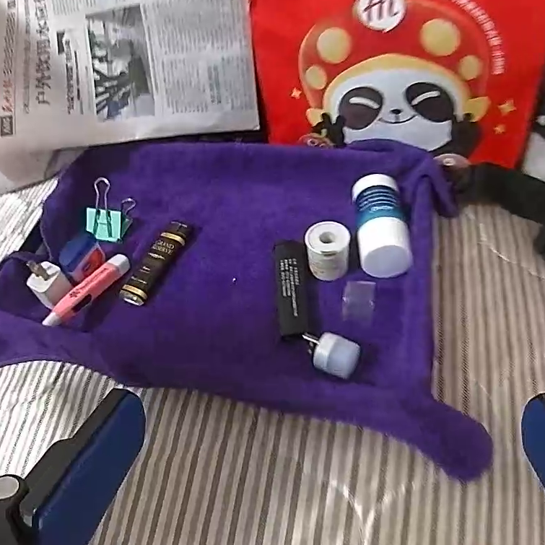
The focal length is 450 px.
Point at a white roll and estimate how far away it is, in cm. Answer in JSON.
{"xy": [326, 242], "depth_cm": 31.1}
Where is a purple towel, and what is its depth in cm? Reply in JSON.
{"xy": [206, 330], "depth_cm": 29.4}
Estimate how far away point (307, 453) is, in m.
0.24
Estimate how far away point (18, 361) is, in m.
0.28
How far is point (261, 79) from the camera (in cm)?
34.2
